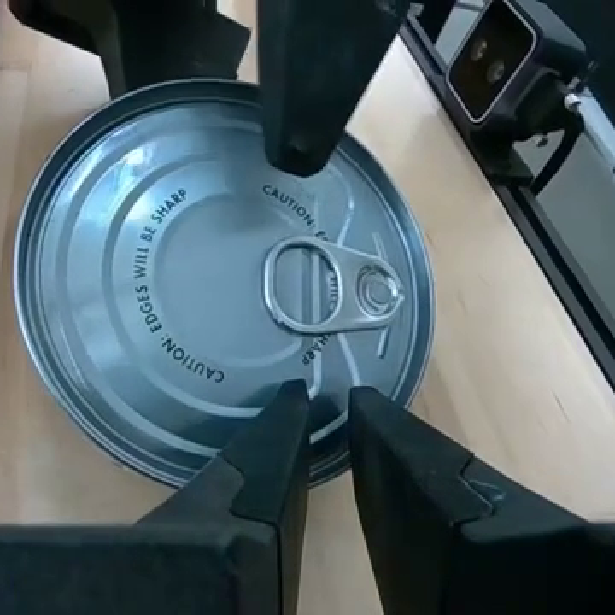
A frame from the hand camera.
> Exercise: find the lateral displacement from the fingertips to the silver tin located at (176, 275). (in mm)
Roughly 30 millimetres to the left for the silver tin located at (176, 275).
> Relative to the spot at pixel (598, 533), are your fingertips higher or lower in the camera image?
In the camera image, the fingertips appear higher than the spot at pixel (598, 533).
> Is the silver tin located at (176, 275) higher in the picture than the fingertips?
Yes.
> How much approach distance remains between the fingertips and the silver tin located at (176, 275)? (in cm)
Still 0.7 centimetres.
